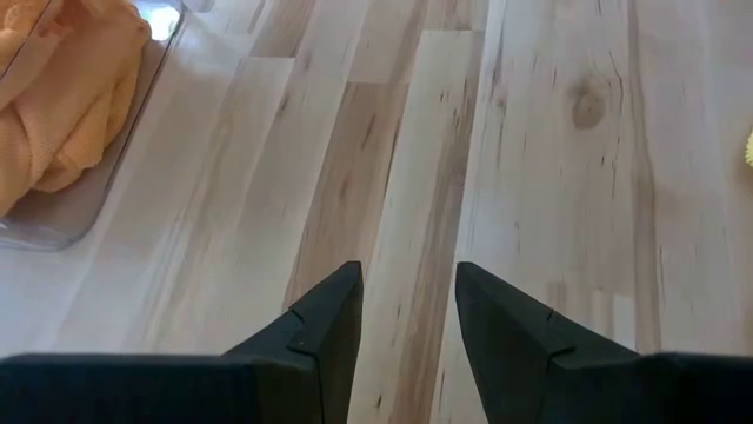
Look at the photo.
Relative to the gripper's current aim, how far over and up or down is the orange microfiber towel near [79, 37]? left 7.6 inches, up 3.1 inches
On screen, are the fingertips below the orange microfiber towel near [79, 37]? yes
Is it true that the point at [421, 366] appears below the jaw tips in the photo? yes
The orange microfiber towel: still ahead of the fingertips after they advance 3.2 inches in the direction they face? yes
